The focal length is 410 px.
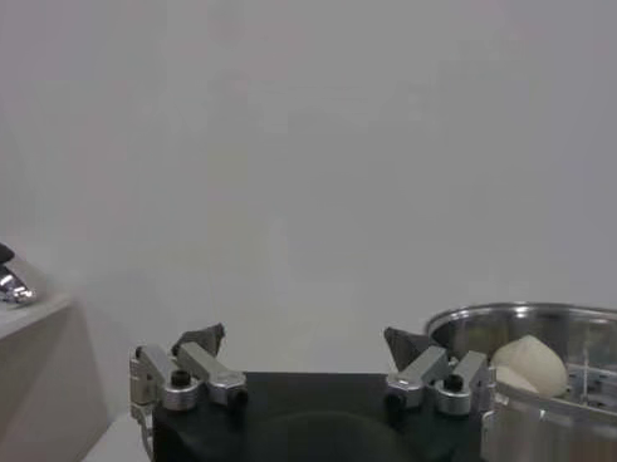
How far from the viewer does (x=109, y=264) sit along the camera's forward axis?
2.202 feet

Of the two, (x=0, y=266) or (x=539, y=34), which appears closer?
(x=0, y=266)

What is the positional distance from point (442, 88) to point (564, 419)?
19.88 inches

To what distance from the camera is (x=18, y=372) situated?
690mm

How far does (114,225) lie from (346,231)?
37.8 cm

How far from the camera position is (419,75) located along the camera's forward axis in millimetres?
643

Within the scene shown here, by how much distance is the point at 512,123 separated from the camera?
2.142ft

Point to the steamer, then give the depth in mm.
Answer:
[571, 419], 277 mm

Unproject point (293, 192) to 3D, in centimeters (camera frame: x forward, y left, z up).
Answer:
(66.1, 2.5, 6.1)

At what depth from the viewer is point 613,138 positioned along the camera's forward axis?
656mm

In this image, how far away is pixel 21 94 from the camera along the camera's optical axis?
0.638 metres

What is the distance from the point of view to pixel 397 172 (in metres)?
0.659

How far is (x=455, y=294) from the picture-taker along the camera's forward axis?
2.242 ft

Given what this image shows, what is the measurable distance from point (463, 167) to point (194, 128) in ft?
1.405

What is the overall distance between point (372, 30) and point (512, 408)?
1.798 feet

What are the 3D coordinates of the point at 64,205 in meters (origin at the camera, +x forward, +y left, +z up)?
(0.659, 0.402, 0.042)

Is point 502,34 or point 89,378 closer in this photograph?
point 502,34
